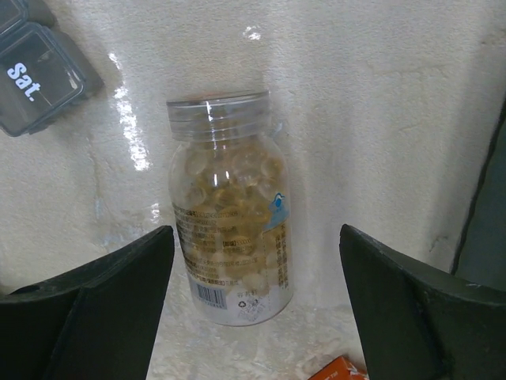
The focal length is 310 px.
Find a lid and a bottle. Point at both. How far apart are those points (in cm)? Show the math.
Lid: pixel (231, 115), depth ~ 10.5 cm
Bottle: pixel (229, 174), depth ~ 10.9 cm
Gap across the image ~ 2.0 cm
Depth gap = 10.9 - 10.5 = 0.4 cm
Distance = sqrt(gap across the image**2 + depth gap**2) = sqrt(2.0**2 + 0.4**2) = 2.0 cm
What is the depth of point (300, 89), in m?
0.146
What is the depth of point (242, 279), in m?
0.122
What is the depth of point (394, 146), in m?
0.160
